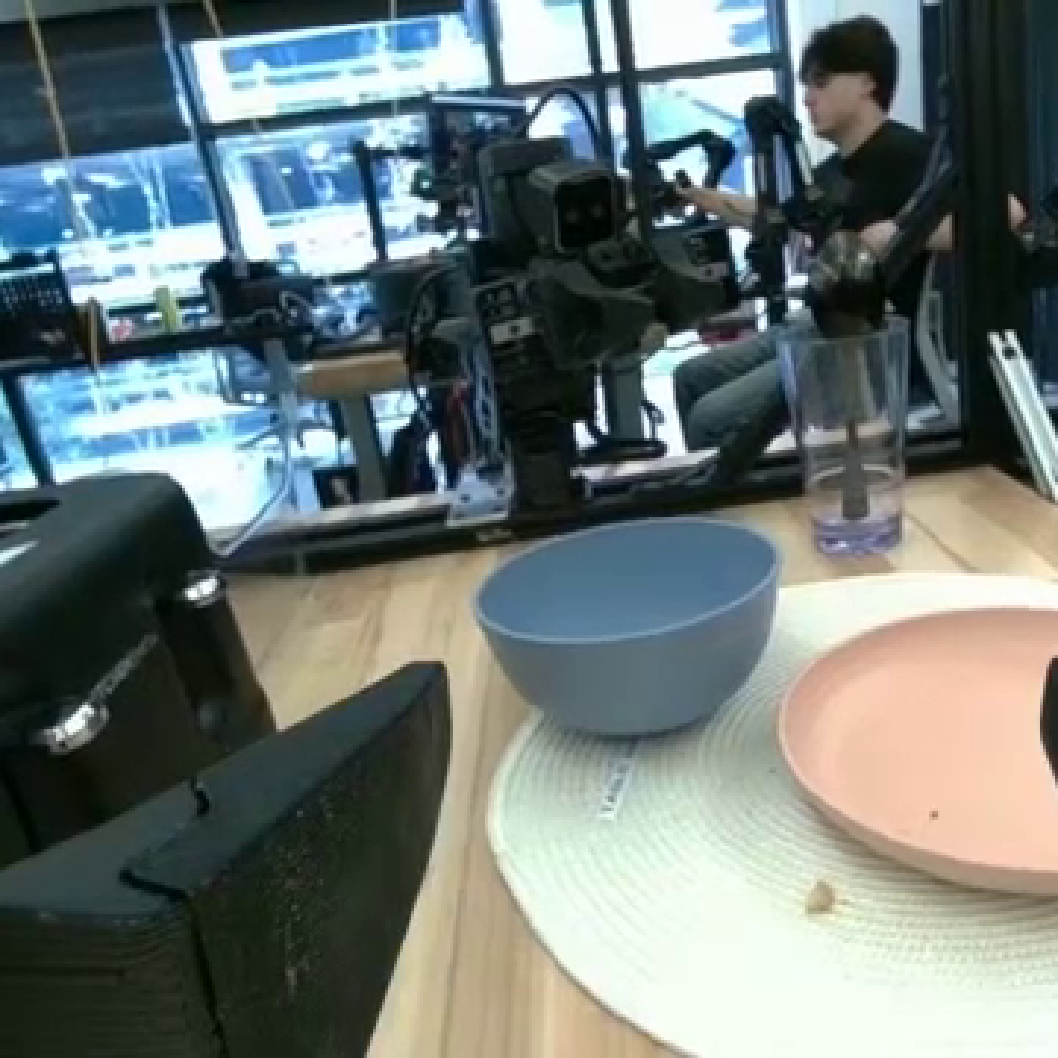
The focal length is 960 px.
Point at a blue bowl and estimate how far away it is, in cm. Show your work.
Pixel: (668, 650)
Edges: (492, 646), (772, 611)
Apparent span = √((772 - 492)² + (646 - 611)²) = 282 px
Real span ≈ 12.8 cm
Depth = focal length · real span / apparent span = 960 · 12.8 / 282 = 43.6 cm
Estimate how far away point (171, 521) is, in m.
0.363
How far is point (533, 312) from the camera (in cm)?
58.4
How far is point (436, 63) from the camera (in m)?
3.568
